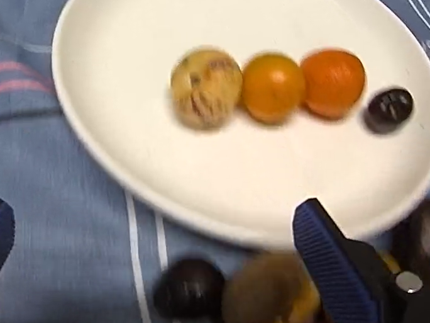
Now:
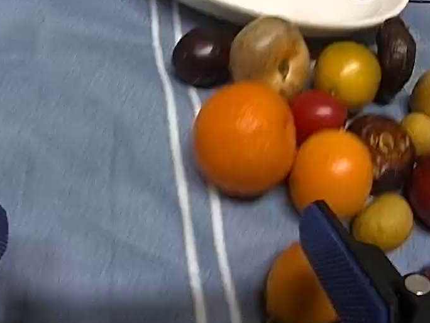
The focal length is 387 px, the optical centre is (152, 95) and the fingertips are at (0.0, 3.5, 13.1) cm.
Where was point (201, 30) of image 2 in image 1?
[188, 263]
